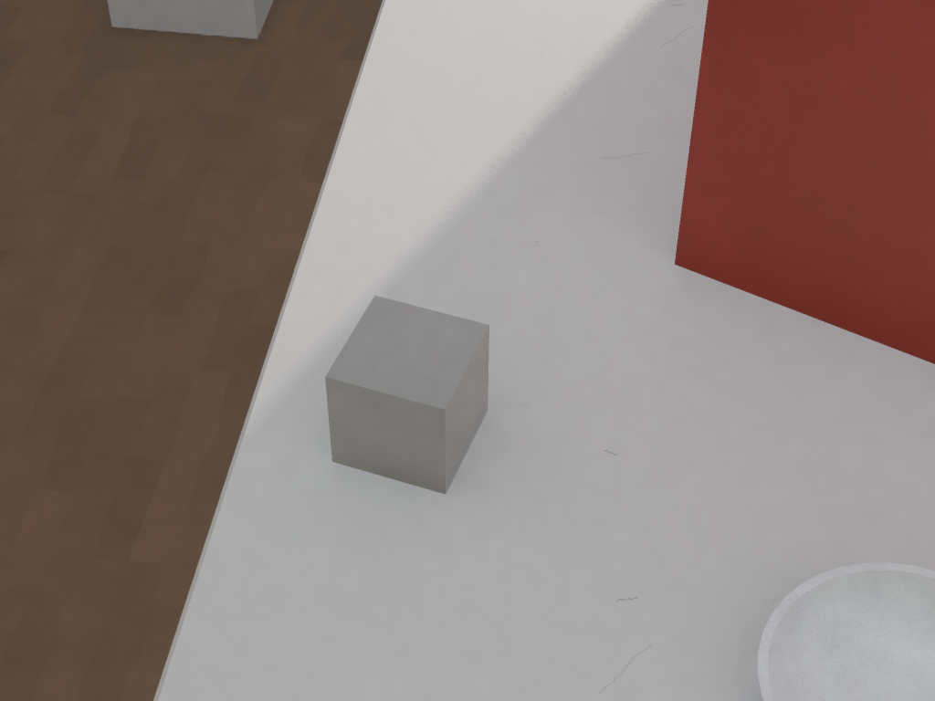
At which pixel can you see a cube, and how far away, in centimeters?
[408, 393], 51.7 centimeters

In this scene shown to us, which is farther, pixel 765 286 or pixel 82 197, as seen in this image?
pixel 82 197

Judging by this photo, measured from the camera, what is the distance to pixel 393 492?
1.780ft

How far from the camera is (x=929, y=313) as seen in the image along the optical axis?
57.4cm

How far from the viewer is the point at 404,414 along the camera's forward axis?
0.521 metres

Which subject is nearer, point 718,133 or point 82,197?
point 718,133

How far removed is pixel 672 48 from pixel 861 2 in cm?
22.6

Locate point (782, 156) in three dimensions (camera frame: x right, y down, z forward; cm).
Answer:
(11.2, -6.9, 56.6)

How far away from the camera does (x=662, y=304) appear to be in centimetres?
61.0

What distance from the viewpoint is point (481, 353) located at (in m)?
0.540

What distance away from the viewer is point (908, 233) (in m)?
0.558

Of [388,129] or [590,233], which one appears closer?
[590,233]

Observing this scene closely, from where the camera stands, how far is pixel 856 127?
1.778 ft

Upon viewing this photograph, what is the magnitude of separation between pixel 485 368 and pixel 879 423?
0.143 metres

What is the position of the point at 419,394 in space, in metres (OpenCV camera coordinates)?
(-0.016, 0.014, 0.517)

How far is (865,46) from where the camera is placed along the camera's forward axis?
0.521 m

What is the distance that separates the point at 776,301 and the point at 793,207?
0.046 meters

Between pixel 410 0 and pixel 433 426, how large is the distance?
30.9 cm
